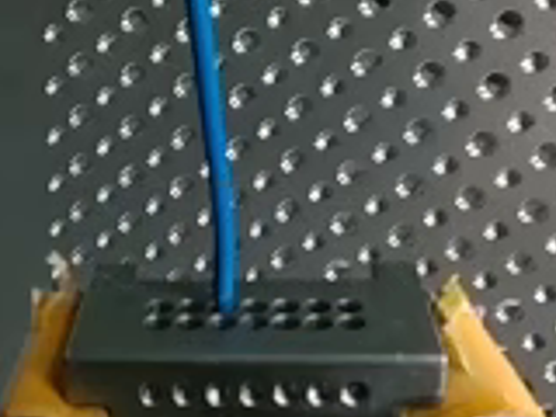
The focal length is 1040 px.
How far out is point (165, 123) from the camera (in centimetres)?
36.4

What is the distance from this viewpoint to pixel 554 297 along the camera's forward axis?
1.168 feet

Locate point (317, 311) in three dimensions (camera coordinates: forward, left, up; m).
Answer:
(0.125, -0.005, -0.012)

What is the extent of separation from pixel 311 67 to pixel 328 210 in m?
0.053

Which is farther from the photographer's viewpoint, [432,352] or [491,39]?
[491,39]

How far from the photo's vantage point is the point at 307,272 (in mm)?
378

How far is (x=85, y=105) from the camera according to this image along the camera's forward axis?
1.213 feet

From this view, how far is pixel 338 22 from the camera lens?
331 millimetres

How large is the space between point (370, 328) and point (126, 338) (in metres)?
0.028

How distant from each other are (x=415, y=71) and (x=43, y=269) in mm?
173

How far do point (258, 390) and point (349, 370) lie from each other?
1.0cm

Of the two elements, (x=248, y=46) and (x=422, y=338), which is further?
(x=248, y=46)

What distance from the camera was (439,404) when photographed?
117 millimetres

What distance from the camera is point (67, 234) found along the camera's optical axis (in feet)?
1.313

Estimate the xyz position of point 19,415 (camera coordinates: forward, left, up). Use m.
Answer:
(0.113, 0.028, -0.022)

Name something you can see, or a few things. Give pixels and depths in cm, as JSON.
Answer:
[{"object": "connector", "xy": [258, 328], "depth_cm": 12.1}]

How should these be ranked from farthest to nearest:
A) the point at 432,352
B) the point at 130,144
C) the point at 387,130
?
the point at 130,144, the point at 387,130, the point at 432,352

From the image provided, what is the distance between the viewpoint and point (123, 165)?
377mm
